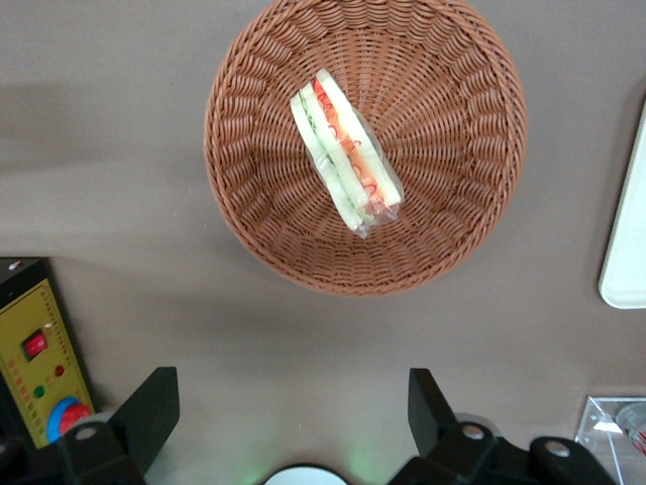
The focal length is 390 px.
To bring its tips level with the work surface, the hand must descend 29.1 cm.
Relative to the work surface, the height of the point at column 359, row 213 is 12.9 cm.
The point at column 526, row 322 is 0.0 cm above the work surface.
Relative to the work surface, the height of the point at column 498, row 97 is 5.2 cm.
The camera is 41.8 cm above the work surface.
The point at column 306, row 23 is 3.8 cm above the work surface.
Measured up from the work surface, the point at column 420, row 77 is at 1.6 cm.
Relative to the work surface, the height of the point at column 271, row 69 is 2.1 cm.
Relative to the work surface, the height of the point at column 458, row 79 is 1.6 cm.
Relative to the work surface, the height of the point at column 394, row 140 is 1.9 cm.
